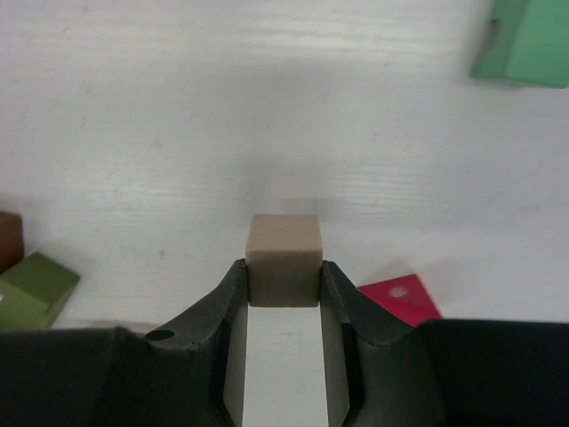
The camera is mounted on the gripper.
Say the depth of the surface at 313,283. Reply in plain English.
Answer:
The range from the camera to the surface at 313,283 is 13.8 cm.
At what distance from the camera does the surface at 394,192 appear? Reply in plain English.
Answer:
The distance between the lens and the surface at 394,192 is 18.6 cm.
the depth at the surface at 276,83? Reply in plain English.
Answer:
Seen from the camera, the surface at 276,83 lies at a depth of 16.6 cm.
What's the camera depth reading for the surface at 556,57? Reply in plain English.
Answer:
From the viewpoint of this photo, the surface at 556,57 is 13.6 cm away.
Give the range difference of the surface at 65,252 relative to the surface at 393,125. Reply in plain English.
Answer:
Subtracting the depth of the surface at 393,125 from that of the surface at 65,252 gives 2.9 cm.
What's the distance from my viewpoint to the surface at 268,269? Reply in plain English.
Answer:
The depth of the surface at 268,269 is 13.5 cm.
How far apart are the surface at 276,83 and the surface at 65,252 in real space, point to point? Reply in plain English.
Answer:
The surface at 276,83 and the surface at 65,252 sit about 15.5 cm from each other.
